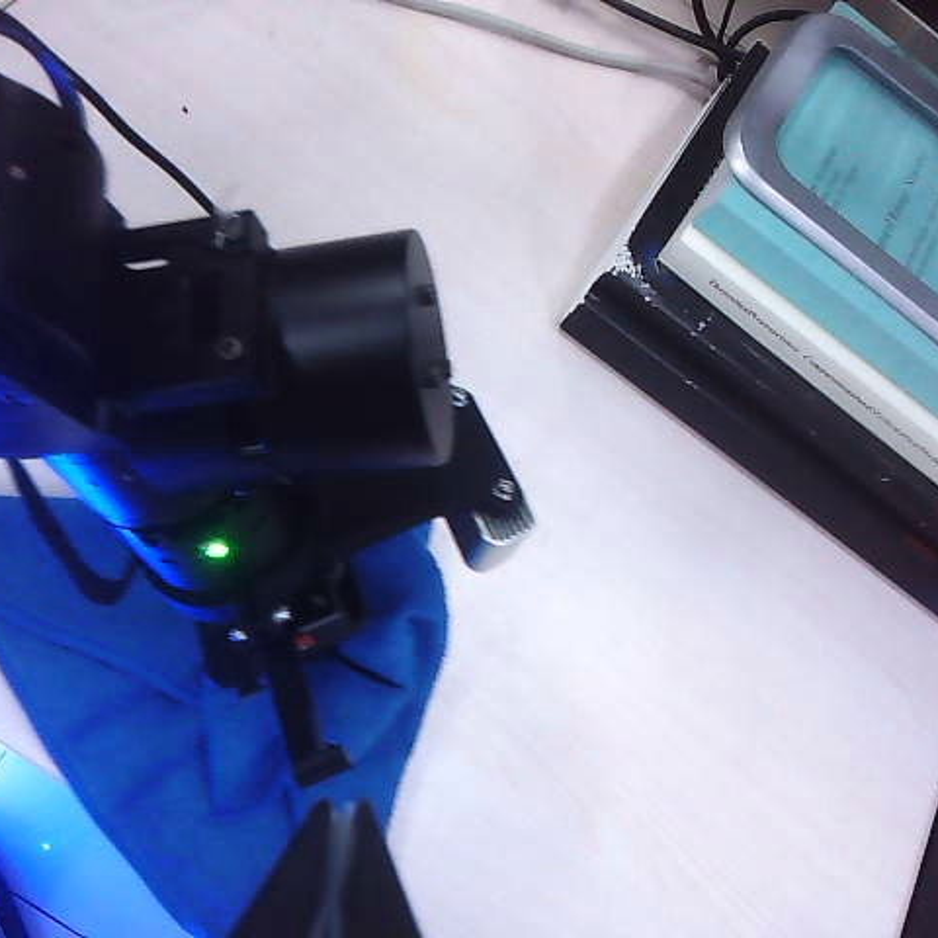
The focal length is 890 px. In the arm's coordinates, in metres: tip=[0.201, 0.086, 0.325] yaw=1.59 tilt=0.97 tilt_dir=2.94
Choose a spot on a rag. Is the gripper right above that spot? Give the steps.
Rag: pixel (102, 706)
Spot straight below the gripper: (178, 817)
Offset right in the image ≈ -0.035 m
Offset up in the image ≈ 0.041 m
Image right, in the arm's axes = (cos(yaw), sin(yaw)) = (cos(1.59), sin(1.59)) = (-0.019, 1.000)
Image up, in the arm's axes = (-sin(yaw), cos(yaw)) = (-1.000, -0.019)
Move = offset right × image right + offset up × image up = -0.035 × (-0.019, 1.000) + 0.041 × (-1.000, -0.019) = (-0.040, -0.036) m
New position = tip + move = (0.201, 0.086) + (-0.040, -0.036) = (0.161, 0.050) m
Length of the move = √((-0.040)² + (-0.036)²) = 0.054 m
Lined up (within 0.02 m)? 0.054 ≥ 0.02, so no
